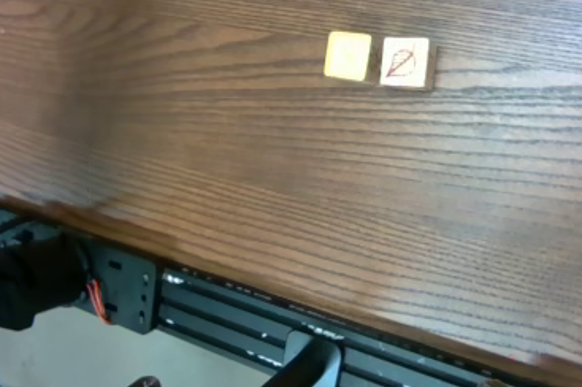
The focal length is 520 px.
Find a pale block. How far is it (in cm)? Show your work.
Position in the image: (406, 64)
Opposite edges: (382, 61), (433, 64)
Size in the image = sqrt((433 - 382)**2 + (64 - 61)**2) = 51 px
Actual size ~ 3.3 cm
Distance from the camera = focal length * actual size / size in the image = 520 * 3.3 / 51 = 33.6 cm
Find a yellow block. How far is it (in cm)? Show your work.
Position in the image: (349, 45)
Opposite edges: (345, 77), (350, 33)
Size in the image = sqrt((350 - 345)**2 + (77 - 33)**2) = 44 px
Actual size ~ 2.9 cm
Distance from the camera = focal length * actual size / size in the image = 520 * 2.9 / 44 = 34.3 cm
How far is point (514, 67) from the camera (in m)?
0.333
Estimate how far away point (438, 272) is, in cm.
37.1
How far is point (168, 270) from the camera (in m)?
0.448
